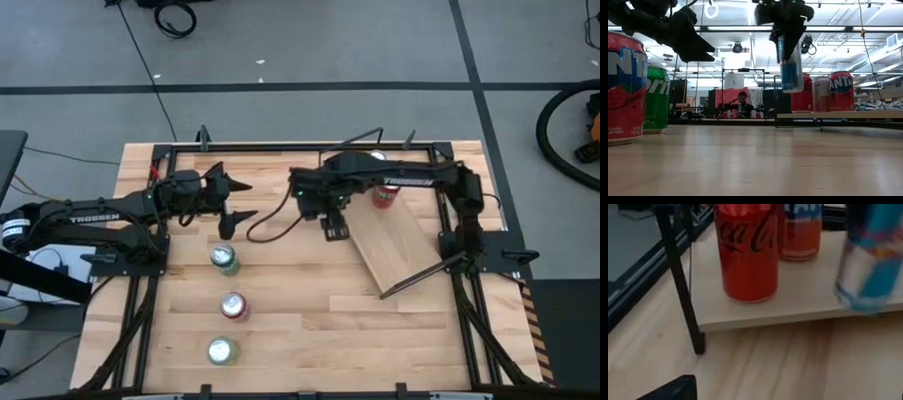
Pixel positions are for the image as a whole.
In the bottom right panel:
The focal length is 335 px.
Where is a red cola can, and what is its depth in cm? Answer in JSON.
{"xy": [748, 239], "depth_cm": 33.4}
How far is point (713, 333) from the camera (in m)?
0.42
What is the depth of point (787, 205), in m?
0.41
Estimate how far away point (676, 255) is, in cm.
30.6
